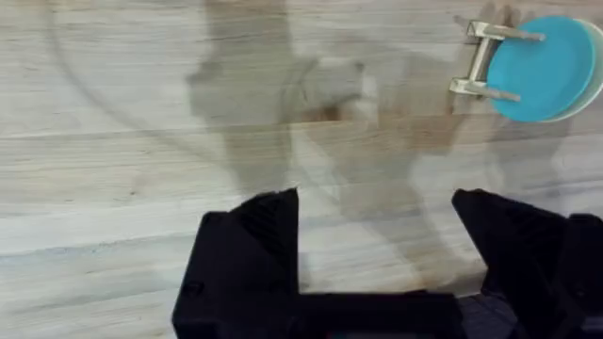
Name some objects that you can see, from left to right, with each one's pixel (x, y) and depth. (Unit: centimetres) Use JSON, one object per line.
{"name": "blue plate", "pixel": [548, 75], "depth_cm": 37.7}
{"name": "white plate", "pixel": [594, 88], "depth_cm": 35.3}

